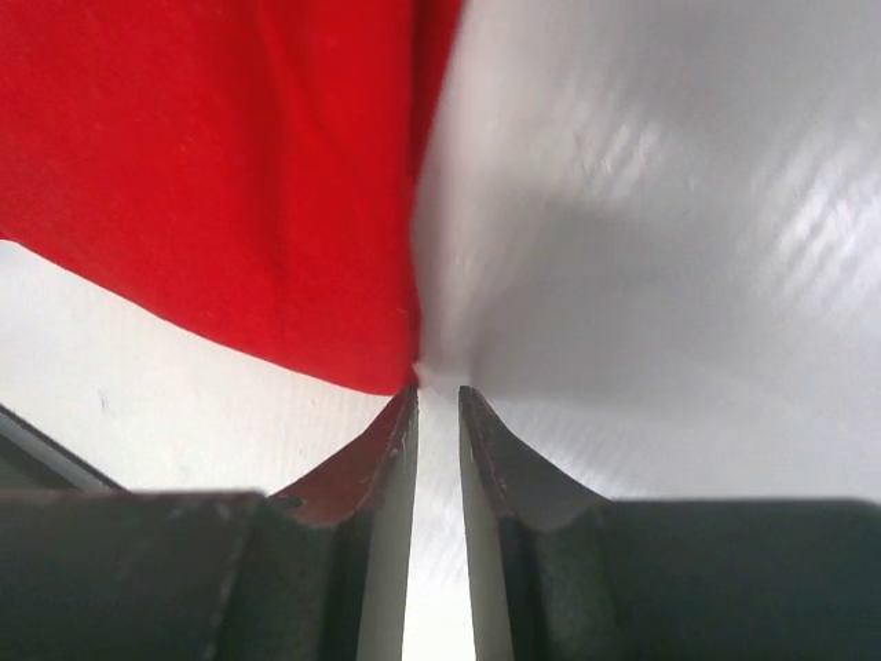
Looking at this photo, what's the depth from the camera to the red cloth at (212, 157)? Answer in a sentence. Seen from the camera, the red cloth at (212, 157) lies at a depth of 154 mm.
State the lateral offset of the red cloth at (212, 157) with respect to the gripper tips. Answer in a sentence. The side offset from the fingertips to the red cloth at (212, 157) works out to 65 mm left.
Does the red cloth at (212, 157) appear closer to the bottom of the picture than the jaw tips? No.
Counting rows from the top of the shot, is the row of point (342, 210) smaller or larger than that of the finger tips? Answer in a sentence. The row number is smaller for point (342, 210).
